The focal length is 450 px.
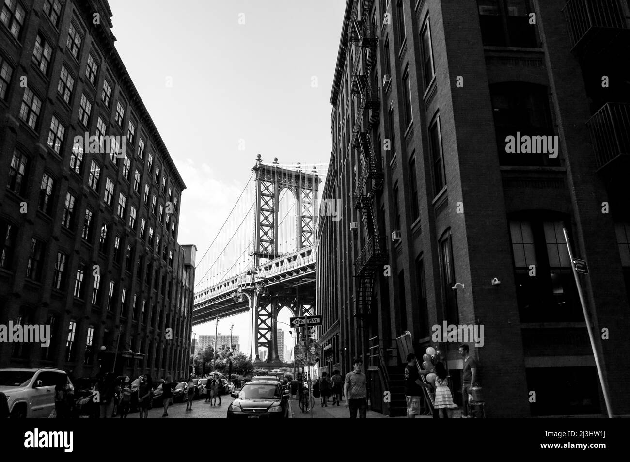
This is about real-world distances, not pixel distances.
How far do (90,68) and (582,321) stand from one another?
33.6 m

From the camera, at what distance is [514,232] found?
12.7 m

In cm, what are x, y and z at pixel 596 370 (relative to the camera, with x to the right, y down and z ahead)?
(727, 360, 1160)

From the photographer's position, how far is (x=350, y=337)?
31.4 meters

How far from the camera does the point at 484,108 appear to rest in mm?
13422

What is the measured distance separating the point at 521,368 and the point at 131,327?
3588 centimetres

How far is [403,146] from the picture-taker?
18500 mm

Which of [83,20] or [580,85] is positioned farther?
[83,20]

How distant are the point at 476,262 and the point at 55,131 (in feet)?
82.7

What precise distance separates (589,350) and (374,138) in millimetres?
15807

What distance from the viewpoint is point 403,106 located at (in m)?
19.0

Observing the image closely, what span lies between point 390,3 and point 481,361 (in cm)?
1700

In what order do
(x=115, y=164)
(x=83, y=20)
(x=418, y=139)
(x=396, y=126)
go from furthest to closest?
(x=115, y=164) → (x=83, y=20) → (x=396, y=126) → (x=418, y=139)

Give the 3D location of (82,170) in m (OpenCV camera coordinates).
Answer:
(-15.51, -4.04, 30.02)

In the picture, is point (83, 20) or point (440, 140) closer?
point (440, 140)

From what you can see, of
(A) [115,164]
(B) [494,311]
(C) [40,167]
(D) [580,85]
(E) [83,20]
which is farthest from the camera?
(A) [115,164]

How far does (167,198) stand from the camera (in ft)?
172

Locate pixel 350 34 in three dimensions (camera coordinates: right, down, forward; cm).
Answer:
(249, -1389, 3181)

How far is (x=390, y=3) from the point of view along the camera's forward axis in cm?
2088

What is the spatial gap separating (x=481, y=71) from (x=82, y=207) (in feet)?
85.2

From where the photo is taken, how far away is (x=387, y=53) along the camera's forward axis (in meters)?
22.5

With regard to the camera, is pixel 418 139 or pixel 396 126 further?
pixel 396 126

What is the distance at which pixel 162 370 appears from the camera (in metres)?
49.4
